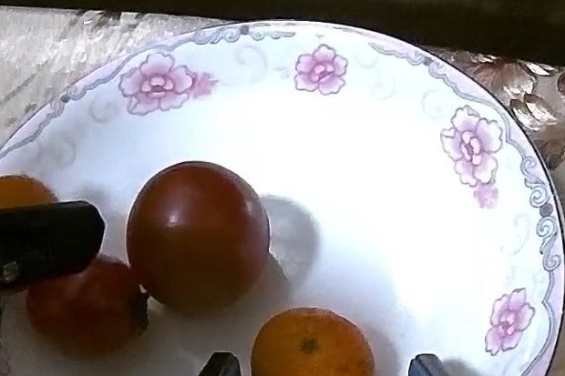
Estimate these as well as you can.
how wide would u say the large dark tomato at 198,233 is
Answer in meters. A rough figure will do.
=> Roughly 0.04 meters.
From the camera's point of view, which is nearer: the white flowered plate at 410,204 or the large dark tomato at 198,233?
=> The large dark tomato.
